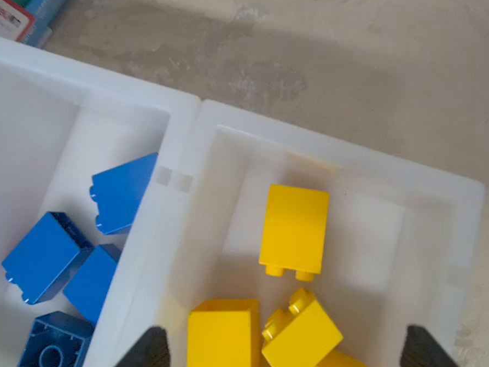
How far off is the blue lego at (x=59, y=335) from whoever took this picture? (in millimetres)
about 202 mm

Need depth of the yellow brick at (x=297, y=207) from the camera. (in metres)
about 0.190 m

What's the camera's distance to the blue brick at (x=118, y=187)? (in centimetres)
about 20.2 cm

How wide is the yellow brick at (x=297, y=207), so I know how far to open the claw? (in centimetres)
about 3.1 cm

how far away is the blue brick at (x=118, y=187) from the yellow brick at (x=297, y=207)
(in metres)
about 0.098 m

